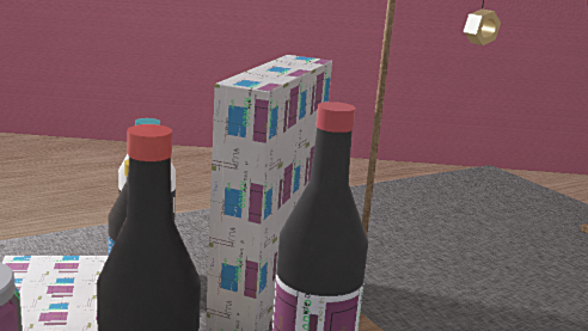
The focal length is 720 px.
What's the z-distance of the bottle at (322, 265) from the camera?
Looks like 58.5 centimetres.
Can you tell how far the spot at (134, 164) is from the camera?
The depth is 47.7 centimetres.
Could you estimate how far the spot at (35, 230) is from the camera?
Maybe 260.8 centimetres.
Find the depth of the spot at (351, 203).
Depth: 59.7 centimetres.
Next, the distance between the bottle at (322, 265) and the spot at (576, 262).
Roughly 61.4 centimetres in a straight line.
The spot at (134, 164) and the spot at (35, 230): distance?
My estimate is 230.8 centimetres.
